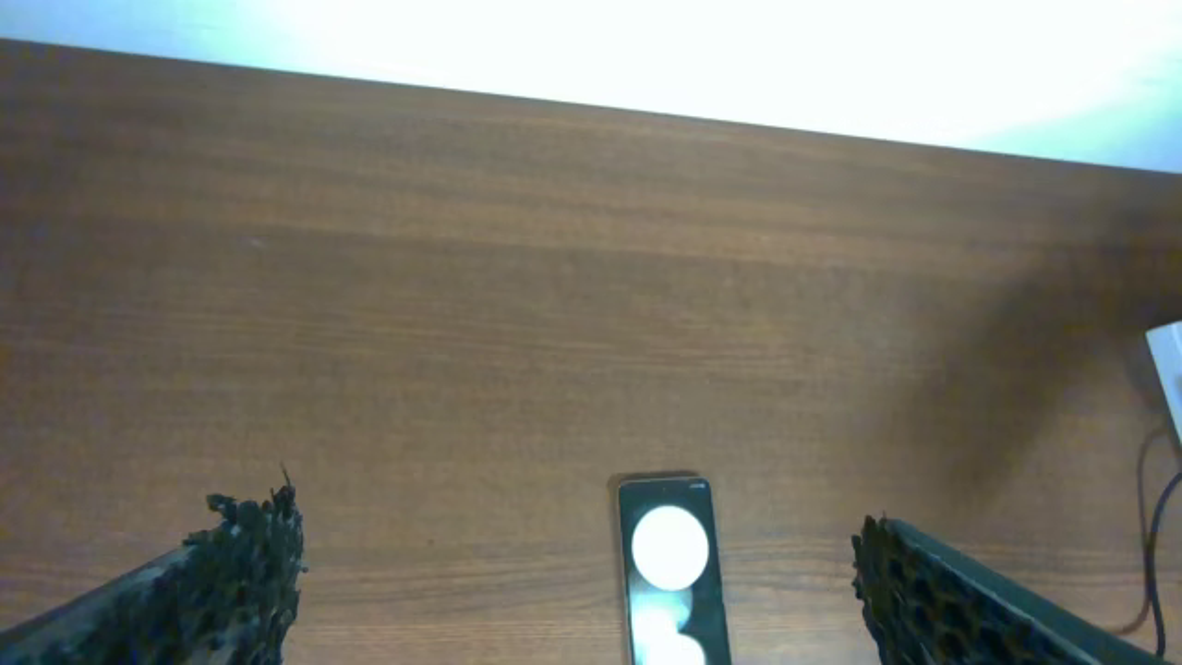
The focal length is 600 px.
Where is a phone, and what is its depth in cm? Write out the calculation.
Position in the image: (671, 566)
Opposite edges: (622, 575), (720, 566)
Size in the image = sqrt((720 - 622)^2 + (575 - 566)^2) = 98 px
Physical size ≈ 7.2 cm
Depth = focal length * physical size / size in the image = 600 * 7.2 / 98 = 44.1 cm
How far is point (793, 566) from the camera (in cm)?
44.7
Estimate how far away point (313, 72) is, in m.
0.510
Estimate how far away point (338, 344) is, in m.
0.440
